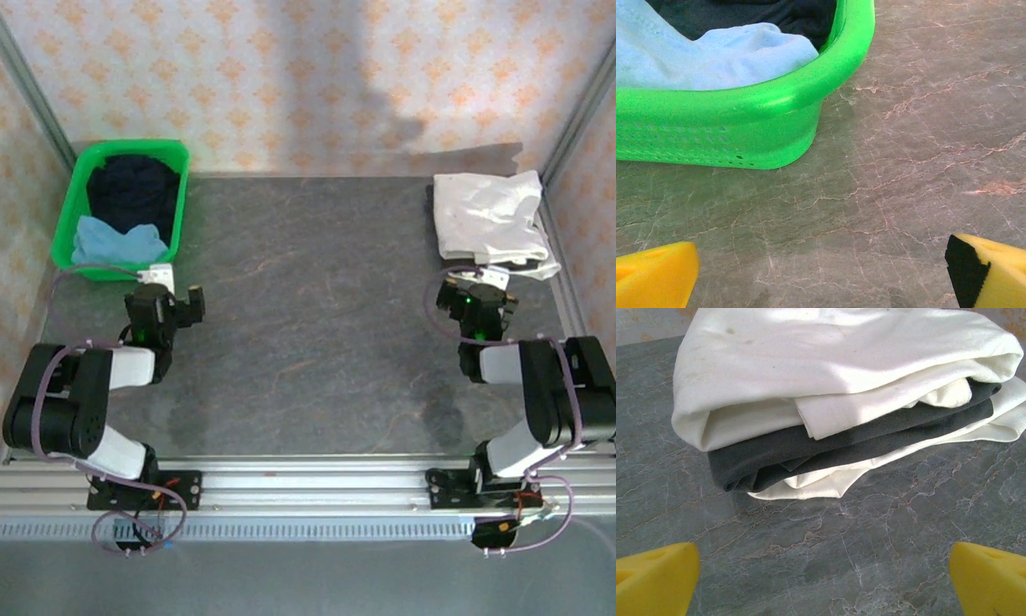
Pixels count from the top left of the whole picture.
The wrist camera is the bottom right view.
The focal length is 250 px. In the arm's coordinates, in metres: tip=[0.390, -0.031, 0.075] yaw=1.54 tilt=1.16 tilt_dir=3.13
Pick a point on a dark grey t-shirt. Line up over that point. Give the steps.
Dark grey t-shirt: pixel (828, 449)
Going straight down, the gripper lands at: (831, 592)
Error right in the image ≈ 0.001 m
Error up in the image ≈ 0.070 m
Image right, in the arm's axes = (cos(yaw), sin(yaw)) = (cos(1.54), sin(1.54)) = (0.031, 1.000)
Image up, in the arm's axes = (-sin(yaw), cos(yaw)) = (-1.000, 0.031)
Move = error right · image right + error up · image up = 0.001 · (0.031, 1.000) + 0.070 · (-1.000, 0.031) = (-0.070, 0.003) m
New position = tip + move = (0.390, -0.031) + (-0.070, 0.003) = (0.320, -0.028) m
Length of the move = √((-0.070)² + 0.003²) = 0.070 m
Lined up before moving (within 0.02 m)? 0.070 ≥ 0.02, so no
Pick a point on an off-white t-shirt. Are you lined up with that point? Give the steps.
Off-white t-shirt: pixel (828, 353)
Going straight down, the gripper lands at: (831, 592)
Error right in the image ≈ 0.004 m
Error up in the image ≈ 0.132 m
Image right, in the arm's axes = (cos(yaw), sin(yaw)) = (cos(1.54), sin(1.54)) = (0.031, 1.000)
Image up, in the arm's axes = (-sin(yaw), cos(yaw)) = (-1.000, 0.031)
Move = error right · image right + error up · image up = 0.004 · (0.031, 1.000) + 0.132 · (-1.000, 0.031) = (-0.132, 0.008) m
New position = tip + move = (0.390, -0.031) + (-0.132, 0.008) = (0.258, -0.023) m
Length of the move = √((-0.132)² + 0.008²) = 0.132 m
Lined up (within 0.02 m)? 0.132 ≥ 0.02, so no
